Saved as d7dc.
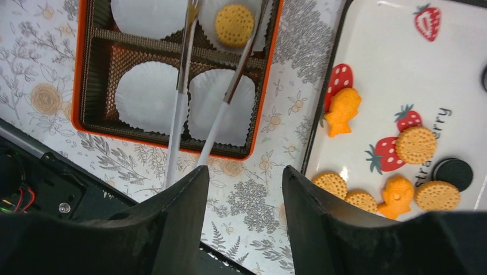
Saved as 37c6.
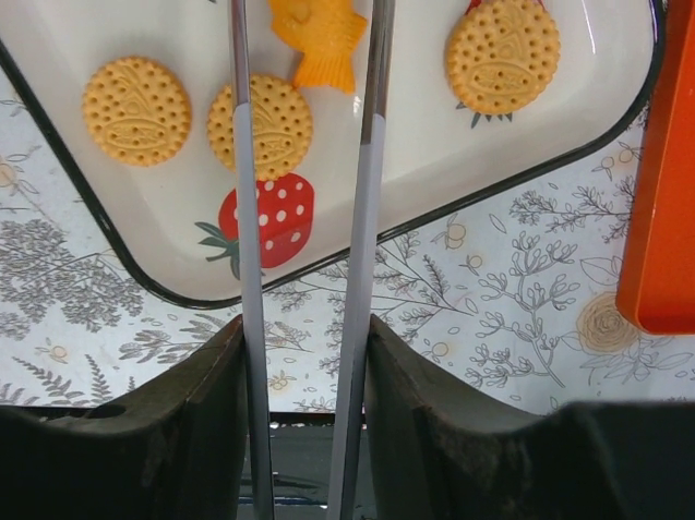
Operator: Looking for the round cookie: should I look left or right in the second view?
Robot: left
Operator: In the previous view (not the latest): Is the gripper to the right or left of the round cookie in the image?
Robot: left
